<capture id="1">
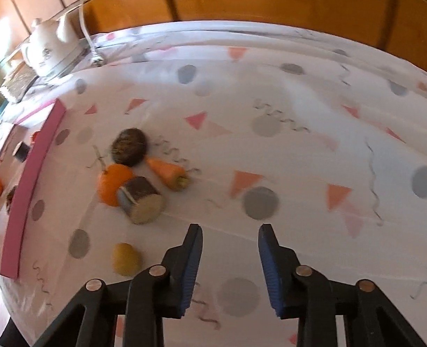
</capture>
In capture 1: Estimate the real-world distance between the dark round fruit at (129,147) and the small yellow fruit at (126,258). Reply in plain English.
The straight-line distance between the dark round fruit at (129,147) and the small yellow fruit at (126,258) is 112mm.

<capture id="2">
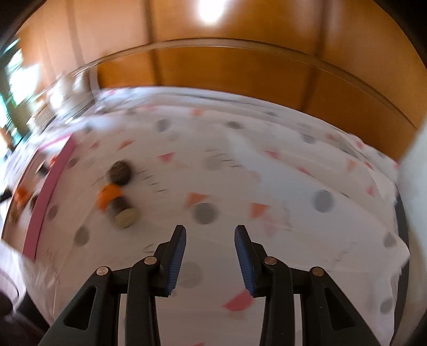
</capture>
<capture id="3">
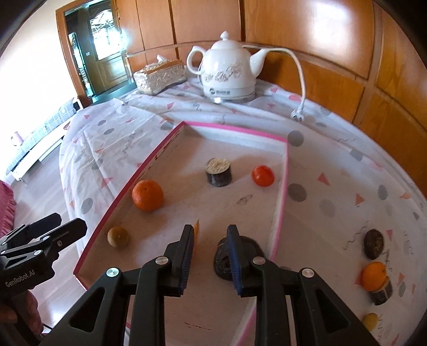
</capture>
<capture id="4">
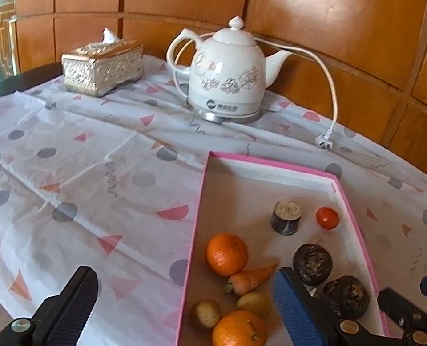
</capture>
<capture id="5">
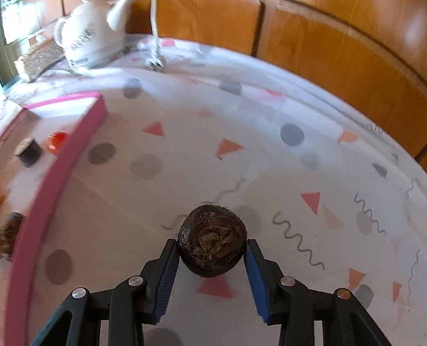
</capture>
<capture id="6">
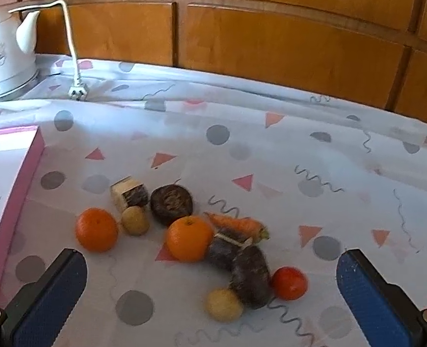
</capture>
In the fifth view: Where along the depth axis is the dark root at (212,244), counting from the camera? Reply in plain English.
The camera sees the dark root at (212,244) at a depth of 106mm.

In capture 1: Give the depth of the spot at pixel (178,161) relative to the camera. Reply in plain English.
The estimated depth of the spot at pixel (178,161) from the camera is 214mm.

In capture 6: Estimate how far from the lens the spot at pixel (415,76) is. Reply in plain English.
The distance from the camera to the spot at pixel (415,76) is 412mm.

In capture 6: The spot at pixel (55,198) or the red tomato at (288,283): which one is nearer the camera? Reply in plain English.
In the comparison between the spot at pixel (55,198) and the red tomato at (288,283), the closer to the camera is the red tomato at (288,283).

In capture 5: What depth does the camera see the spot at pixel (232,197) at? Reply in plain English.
Along the camera's viewing axis, the spot at pixel (232,197) is 170mm out.

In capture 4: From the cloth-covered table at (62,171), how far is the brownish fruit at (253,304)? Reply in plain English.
The Euclidean distance from the cloth-covered table at (62,171) to the brownish fruit at (253,304) measures 290mm.

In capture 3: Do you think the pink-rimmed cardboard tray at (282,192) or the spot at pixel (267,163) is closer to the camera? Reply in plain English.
Looking at the pink-rimmed cardboard tray at (282,192) and the spot at pixel (267,163), the camera sits closer to the pink-rimmed cardboard tray at (282,192).

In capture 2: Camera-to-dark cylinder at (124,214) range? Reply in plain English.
The dark cylinder at (124,214) sits 177mm from the camera.

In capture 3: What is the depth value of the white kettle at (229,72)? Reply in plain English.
The white kettle at (229,72) sits 317mm from the camera.

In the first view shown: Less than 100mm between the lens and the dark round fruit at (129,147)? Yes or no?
no

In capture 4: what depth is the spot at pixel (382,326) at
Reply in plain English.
By my estimate, the spot at pixel (382,326) is 188mm from the camera.

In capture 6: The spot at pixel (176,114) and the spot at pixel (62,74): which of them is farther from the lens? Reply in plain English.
Measured from the camera, the farther of the spot at pixel (176,114) and the spot at pixel (62,74) is the spot at pixel (62,74).

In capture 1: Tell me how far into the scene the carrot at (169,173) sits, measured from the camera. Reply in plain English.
The carrot at (169,173) has a depth from the camera of 186mm.

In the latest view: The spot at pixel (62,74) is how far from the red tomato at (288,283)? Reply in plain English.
The Euclidean distance from the red tomato at (288,283) to the spot at pixel (62,74) measures 556mm.

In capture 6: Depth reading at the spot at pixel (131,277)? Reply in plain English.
From where the picture was taken, the spot at pixel (131,277) is about 242mm away.

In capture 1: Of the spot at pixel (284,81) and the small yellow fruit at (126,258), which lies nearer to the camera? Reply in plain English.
Of the spot at pixel (284,81) and the small yellow fruit at (126,258), the shallower in depth is the small yellow fruit at (126,258).

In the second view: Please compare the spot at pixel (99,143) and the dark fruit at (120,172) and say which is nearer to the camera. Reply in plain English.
Of the two, the spot at pixel (99,143) and the dark fruit at (120,172), the one nearest the camera is the dark fruit at (120,172).

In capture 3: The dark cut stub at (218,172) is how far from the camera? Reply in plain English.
Looking through the camera, the dark cut stub at (218,172) is about 201mm away.

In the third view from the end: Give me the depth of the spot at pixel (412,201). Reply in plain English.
Seen from the camera, the spot at pixel (412,201) lies at a depth of 402mm.

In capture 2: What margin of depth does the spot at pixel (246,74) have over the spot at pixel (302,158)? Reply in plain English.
How much farther the spot at pixel (246,74) is than the spot at pixel (302,158) from the camera: 50mm.

